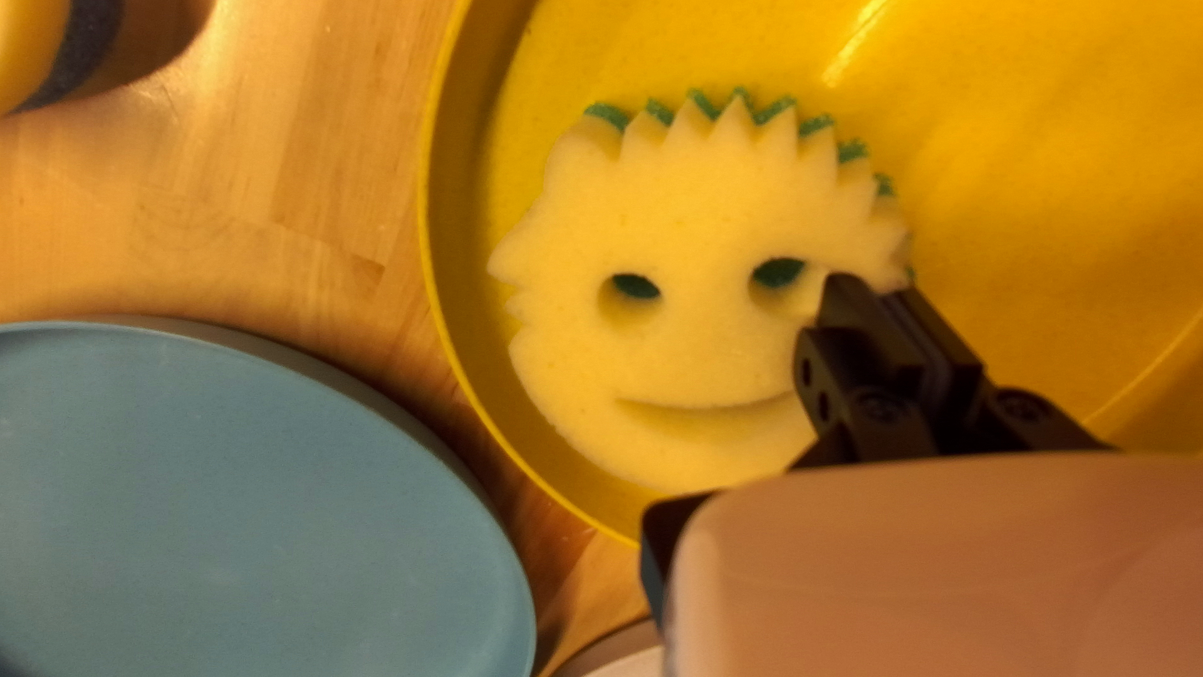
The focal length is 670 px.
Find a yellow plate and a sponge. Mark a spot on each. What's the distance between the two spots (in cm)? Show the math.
Yellow plate: at (1052, 150), depth ≈ 18.1 cm
Sponge: at (677, 344), depth ≈ 16.1 cm
Gap in the image plane ≈ 11.7 cm
Depth gap = 18.1 - 16.1 = 2.0 cm
Total distance = √(gap in the image plane² + depth gap²) = √(11.7² + 2.0²) = 11.9 cm
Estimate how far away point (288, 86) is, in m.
0.175
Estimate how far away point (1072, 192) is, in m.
0.187
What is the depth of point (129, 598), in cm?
27.1
